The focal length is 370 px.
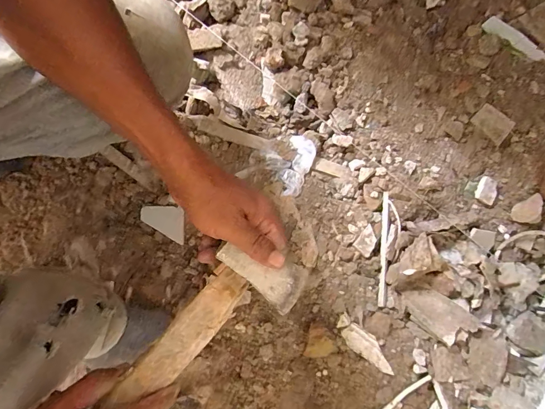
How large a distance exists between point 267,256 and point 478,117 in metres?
0.44

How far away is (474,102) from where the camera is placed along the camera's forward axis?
0.58 m

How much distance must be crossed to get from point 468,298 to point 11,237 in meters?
0.67

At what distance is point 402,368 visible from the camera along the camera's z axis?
50.1 cm

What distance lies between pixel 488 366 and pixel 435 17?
1.748 feet

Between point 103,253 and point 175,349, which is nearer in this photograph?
point 175,349

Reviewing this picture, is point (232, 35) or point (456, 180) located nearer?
point (456, 180)

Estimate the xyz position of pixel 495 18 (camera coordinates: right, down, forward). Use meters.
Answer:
(0.348, -0.291, 0.583)

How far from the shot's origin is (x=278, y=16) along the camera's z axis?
61.2cm

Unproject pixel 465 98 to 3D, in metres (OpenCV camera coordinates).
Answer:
(0.302, -0.165, 0.584)

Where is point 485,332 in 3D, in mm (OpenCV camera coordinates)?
(298, 179, 523)

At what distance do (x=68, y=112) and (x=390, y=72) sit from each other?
0.47m

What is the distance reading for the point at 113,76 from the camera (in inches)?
11.91

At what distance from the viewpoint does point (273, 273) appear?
1.122 ft

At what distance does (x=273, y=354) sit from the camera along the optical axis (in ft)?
1.67

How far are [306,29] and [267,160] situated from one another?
21.5 centimetres

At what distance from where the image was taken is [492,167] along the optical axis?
0.55m

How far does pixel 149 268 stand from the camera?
0.56m

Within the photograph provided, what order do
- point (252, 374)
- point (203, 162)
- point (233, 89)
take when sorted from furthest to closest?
1. point (233, 89)
2. point (252, 374)
3. point (203, 162)

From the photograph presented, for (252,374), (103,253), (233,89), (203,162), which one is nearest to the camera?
(203,162)

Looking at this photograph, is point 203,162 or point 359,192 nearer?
point 203,162

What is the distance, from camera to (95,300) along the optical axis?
46.6cm

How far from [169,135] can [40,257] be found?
37.0cm
